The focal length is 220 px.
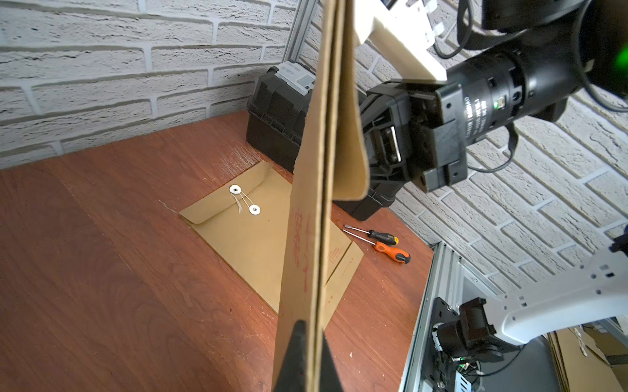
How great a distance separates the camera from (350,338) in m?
0.420

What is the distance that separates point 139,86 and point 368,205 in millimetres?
546

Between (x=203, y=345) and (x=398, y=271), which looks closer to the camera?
(x=203, y=345)

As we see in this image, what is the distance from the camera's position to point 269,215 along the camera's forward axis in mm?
490

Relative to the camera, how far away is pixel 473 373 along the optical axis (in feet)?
1.564

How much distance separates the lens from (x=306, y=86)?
20.82 inches

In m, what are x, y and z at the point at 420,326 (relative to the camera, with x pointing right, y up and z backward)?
(0.256, -0.269, -0.509)

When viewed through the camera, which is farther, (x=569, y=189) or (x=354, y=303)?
(x=569, y=189)

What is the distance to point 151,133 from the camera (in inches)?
19.40

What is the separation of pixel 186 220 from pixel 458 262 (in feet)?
2.470

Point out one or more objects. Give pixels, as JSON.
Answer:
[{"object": "brown file bag", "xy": [316, 169]}]

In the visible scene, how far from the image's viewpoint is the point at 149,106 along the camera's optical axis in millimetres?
466

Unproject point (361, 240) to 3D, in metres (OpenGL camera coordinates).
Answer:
(0.135, -0.094, -0.575)

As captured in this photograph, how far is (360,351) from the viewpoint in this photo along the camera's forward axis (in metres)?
0.414

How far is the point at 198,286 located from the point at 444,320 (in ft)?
1.796

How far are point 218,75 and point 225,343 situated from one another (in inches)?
21.82

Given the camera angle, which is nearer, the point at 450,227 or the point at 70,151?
the point at 70,151

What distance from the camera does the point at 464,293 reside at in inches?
24.55
